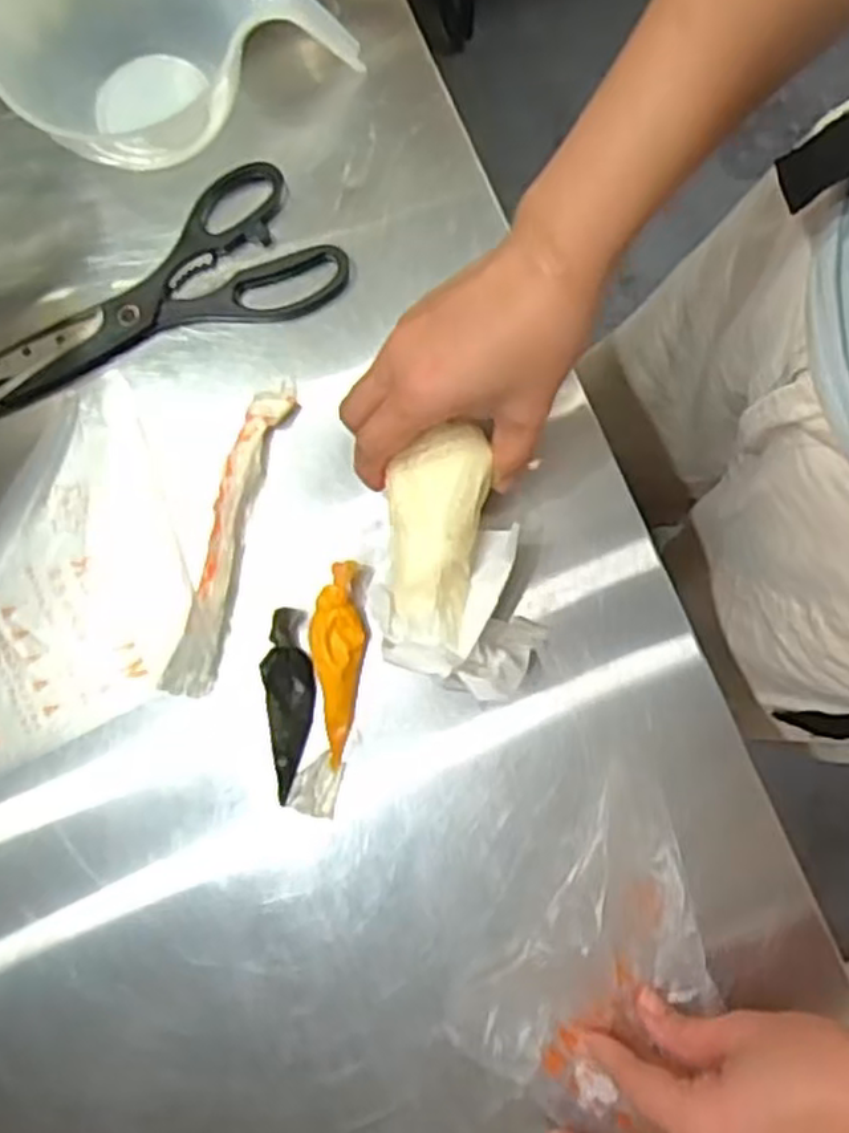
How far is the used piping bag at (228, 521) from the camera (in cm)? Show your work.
Opposite edges: (275, 388), (182, 696)
Physical size ≈ 16.1 cm
Size in pixels = √((275 - 182)² + (696 - 388)²) = 322 px
Focal length ≈ 930 px
Depth = focal length × physical size / size in pixels = 930 × 16.1 / 322 = 46.5 cm
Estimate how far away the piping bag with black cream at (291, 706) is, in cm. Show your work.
Opposite edges: (288, 607), (281, 806)
Physical size ≈ 9.6 cm
Size in pixels = √((288 - 281)² + (806 - 607)²) = 199 px
Depth = focal length × physical size / size in pixels = 930 × 9.6 / 199 = 44.9 cm
